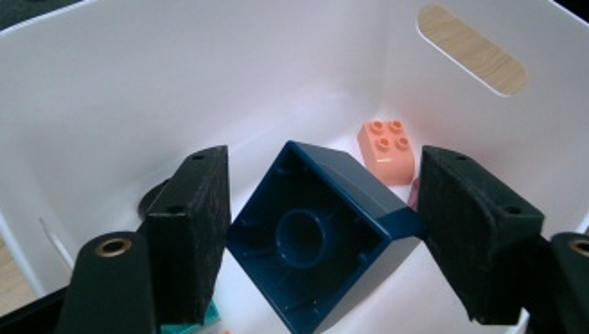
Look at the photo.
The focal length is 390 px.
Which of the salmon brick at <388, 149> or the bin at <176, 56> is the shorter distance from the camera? The closer one is the bin.
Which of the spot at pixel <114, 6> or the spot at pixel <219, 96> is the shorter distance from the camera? The closer one is the spot at pixel <114, 6>.
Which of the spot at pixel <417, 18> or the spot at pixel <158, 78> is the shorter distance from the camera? The closer one is the spot at pixel <158, 78>.
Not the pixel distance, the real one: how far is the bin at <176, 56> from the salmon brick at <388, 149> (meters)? Best guess: 0.169 metres.
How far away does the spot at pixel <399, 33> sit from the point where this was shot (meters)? 0.283 metres or so.
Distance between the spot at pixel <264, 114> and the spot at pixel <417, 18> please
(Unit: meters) About 0.128 metres, straight-line.
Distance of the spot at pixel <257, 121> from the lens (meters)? Estimated at 0.297 metres.
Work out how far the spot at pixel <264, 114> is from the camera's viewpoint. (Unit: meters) Around 0.299 metres.
